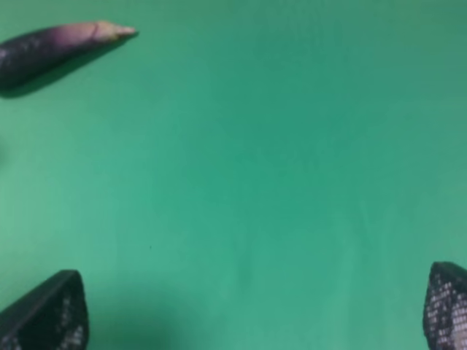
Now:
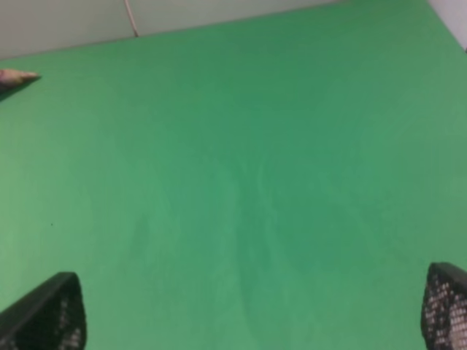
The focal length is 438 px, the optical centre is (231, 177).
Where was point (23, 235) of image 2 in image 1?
[124, 255]
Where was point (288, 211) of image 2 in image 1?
[417, 294]
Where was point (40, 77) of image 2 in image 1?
[136, 34]
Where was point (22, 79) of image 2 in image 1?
[117, 35]
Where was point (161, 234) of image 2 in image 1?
[269, 289]
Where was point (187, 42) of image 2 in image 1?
[312, 10]
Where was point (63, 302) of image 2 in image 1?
on the gripper
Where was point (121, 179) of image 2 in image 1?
[227, 203]
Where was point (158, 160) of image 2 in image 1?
[269, 186]
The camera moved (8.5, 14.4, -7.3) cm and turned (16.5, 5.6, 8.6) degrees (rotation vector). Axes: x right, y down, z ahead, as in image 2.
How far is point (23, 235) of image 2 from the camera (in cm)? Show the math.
In image 1: (124, 255)
Lens distortion: small
With the camera's turn undone = (124, 255) rotated by (-16.5, -5.6, -8.6) degrees = (88, 422)
Parallax in y = 422 - 235 = 187 px
Pixels from centre = 422 - 177 = 245 px
Depth = (focal length · move down - pixels from centre · move ahead) / parallax = (438 · 14.4 - 245 · (-7.3)) / 187 = (6307.2 - (-1788.5)) / 187 = 8095.7 / 187 = 43.3 cm
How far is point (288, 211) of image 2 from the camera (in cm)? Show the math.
In image 1: (417, 294)
Lens distortion: small
With the camera's turn undone = (417, 294) rotated by (-16.5, -5.6, -8.6) degrees = (413, 406)
Parallax in y = 406 - 211 = 195 px
Pixels from centre = 406 - 177 = 229 px
Depth = (focal length · move down - pixels from centre · move ahead) / parallax = (438 · 14.4 - 229 · (-7.3)) / 195 = (6307.2 - (-1671.7)) / 195 = 7978.9 / 195 = 40.9 cm
